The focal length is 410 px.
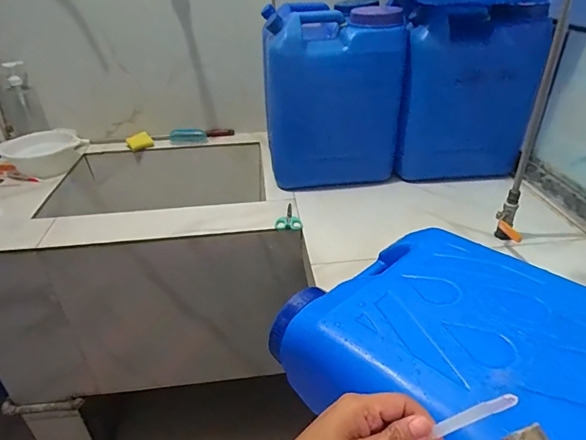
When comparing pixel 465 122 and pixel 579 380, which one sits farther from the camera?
pixel 465 122

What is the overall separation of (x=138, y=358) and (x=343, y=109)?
863 millimetres

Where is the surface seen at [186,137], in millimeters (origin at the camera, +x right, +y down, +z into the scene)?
(-362, -280, 1392)

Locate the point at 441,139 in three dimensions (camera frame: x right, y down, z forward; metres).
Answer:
(0.375, -0.204, 1.047)

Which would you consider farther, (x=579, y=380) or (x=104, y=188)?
(x=104, y=188)

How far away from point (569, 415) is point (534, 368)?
1.92 inches

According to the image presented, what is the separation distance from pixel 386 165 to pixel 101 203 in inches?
33.70

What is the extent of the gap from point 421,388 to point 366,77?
2.653 ft

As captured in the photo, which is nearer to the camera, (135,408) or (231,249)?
(231,249)

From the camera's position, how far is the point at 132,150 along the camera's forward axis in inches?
54.92

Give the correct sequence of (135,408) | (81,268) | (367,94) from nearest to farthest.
1. (81,268)
2. (367,94)
3. (135,408)

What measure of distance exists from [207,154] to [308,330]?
103.2cm

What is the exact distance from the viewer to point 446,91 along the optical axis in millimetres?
994

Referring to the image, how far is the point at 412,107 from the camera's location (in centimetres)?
101.9

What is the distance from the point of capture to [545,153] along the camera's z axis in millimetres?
1022

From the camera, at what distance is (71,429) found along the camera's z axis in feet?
4.089

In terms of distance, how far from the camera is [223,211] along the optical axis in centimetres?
101.1

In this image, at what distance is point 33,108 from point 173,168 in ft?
1.884

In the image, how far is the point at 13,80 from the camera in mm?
1350

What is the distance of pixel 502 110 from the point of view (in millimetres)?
994

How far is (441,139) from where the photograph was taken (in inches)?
41.23

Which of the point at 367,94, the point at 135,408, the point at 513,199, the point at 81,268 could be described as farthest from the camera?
the point at 135,408

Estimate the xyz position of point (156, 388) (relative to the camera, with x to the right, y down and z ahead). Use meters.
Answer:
(-0.400, 0.491, 1.201)
